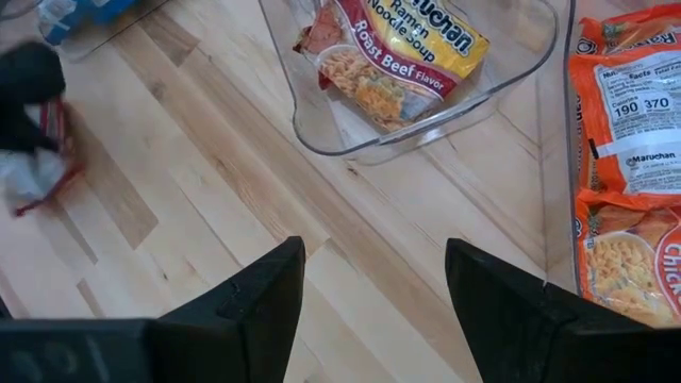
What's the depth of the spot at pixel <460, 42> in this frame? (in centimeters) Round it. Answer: 26 centimeters
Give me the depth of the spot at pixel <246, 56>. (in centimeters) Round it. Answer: 37 centimeters
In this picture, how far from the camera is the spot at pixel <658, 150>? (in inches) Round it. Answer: 8 inches
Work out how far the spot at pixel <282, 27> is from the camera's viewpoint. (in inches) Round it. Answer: 14 inches
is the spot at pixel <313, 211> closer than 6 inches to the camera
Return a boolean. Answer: False
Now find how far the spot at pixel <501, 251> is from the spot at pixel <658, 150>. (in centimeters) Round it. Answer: 12 centimeters
